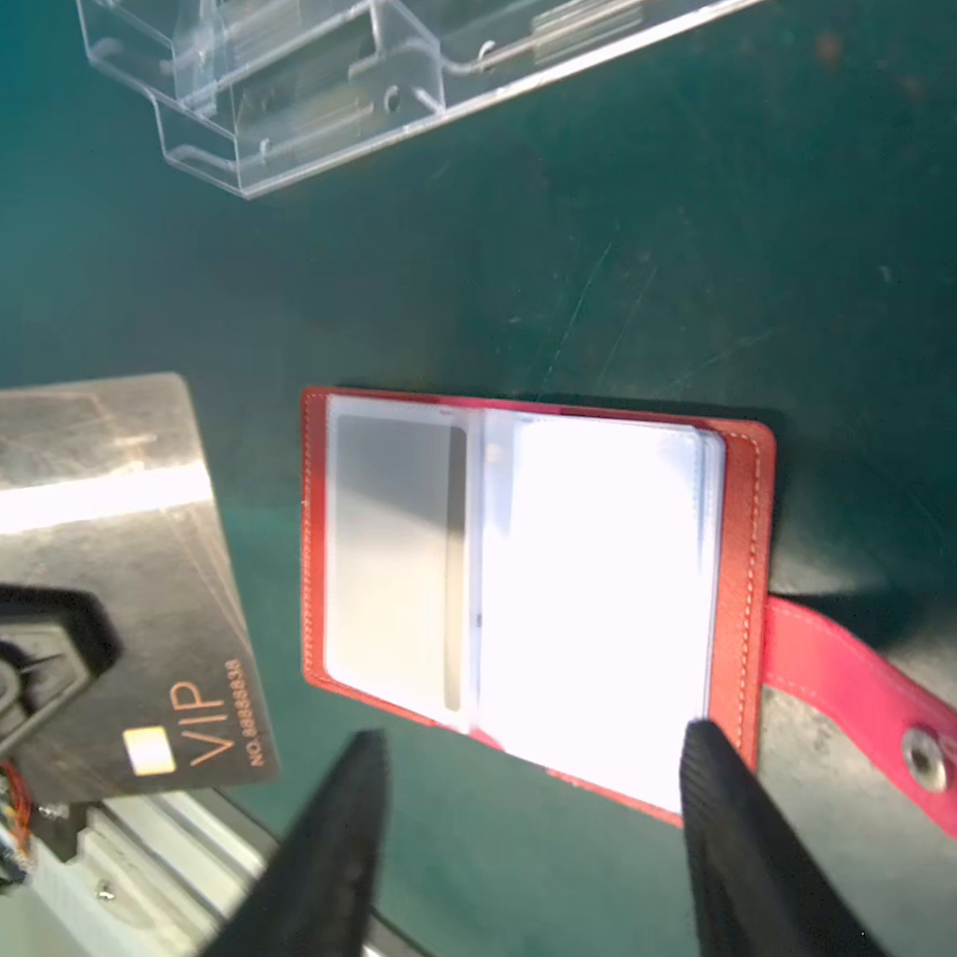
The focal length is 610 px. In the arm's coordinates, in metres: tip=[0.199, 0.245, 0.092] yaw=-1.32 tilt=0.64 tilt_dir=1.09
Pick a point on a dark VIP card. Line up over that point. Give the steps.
Dark VIP card: pixel (86, 514)
Spot straight below the gripper: (653, 625)
Error right in the image ≈ -0.088 m
Error up in the image ≈ 0.034 m
Image right, in the arm's axes = (cos(yaw), sin(yaw)) = (cos(-1.32), sin(-1.32)) = (0.248, -0.969)
Image up, in the arm's axes = (-sin(yaw), cos(yaw)) = (0.969, 0.248)
Move = error right · image right + error up · image up = -0.088 · (0.248, -0.969) + 0.034 · (0.969, 0.248) = (0.011, 0.094) m
Target = tip + move = (0.199, 0.245) + (0.011, 0.094) = (0.210, 0.339) m
Length of the move = √(0.011² + 0.094²) = 0.095 m
Lined up already (within 0.02 m)? 0.095 ≥ 0.02, so no
